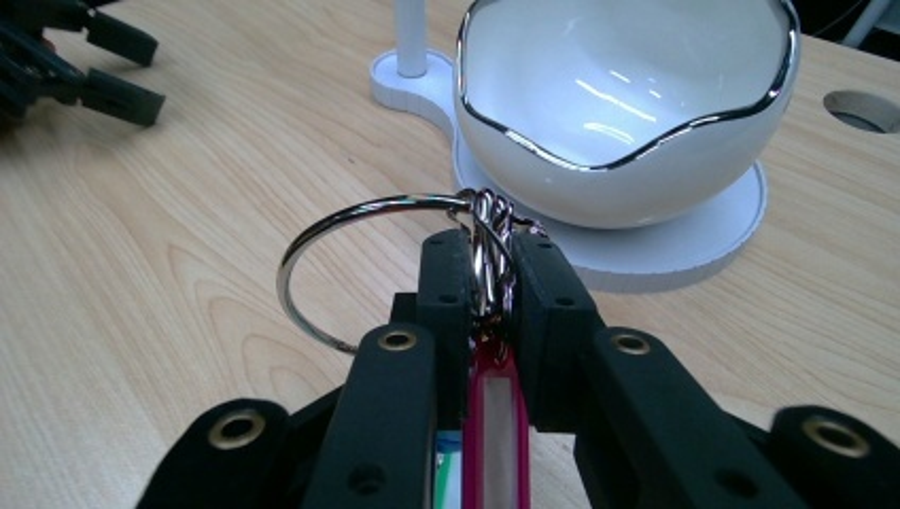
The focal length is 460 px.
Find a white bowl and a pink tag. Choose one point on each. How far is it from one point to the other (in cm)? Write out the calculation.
White bowl: at (622, 94), depth ≈ 24.9 cm
Pink tag: at (495, 429), depth ≈ 9.0 cm
Gap across the image ≈ 14.8 cm
Depth gap = 24.9 − 9.0 = 15.9 cm
Total distance = √(gap across the image² + depth gap²) = √(14.8² + 15.9²) = 21.7 cm
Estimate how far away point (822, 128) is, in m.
0.293
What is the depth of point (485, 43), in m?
0.216
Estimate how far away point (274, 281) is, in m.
0.222
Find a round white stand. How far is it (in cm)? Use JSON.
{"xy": [650, 259], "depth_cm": 21.0}
